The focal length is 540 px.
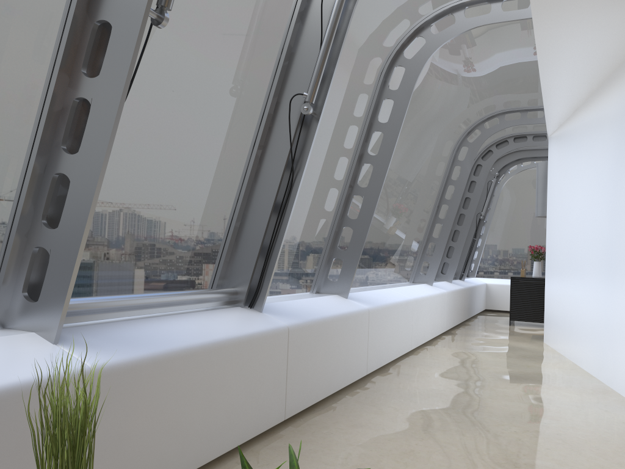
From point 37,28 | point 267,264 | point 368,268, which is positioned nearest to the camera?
point 37,28

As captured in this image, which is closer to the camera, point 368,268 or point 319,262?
point 319,262

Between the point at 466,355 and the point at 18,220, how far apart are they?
209 inches

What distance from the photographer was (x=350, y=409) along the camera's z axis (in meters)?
3.82

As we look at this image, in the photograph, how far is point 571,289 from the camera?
6.26 metres

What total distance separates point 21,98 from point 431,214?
6561 millimetres

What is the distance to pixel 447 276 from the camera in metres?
9.41

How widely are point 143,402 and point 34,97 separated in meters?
1.25

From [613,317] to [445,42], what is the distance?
112 inches

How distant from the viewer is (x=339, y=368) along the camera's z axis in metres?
4.14

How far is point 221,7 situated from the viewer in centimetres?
274

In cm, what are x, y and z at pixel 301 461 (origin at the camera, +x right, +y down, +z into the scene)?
(-6, 118, 281)

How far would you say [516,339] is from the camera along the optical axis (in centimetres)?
772

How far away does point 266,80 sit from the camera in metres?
3.27

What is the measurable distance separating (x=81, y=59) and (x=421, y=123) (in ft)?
15.3

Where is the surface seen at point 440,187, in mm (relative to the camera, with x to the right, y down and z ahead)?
(1881, -683, 7923)

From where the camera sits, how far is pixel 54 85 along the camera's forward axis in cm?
202

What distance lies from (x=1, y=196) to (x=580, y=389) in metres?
4.67

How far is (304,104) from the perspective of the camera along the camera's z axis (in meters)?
3.25

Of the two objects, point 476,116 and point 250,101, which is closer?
point 250,101

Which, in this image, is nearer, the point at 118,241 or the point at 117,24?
the point at 117,24

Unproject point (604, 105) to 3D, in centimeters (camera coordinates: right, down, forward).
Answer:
(286, -126, 530)

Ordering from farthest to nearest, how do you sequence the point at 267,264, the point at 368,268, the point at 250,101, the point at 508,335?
the point at 508,335
the point at 368,268
the point at 267,264
the point at 250,101
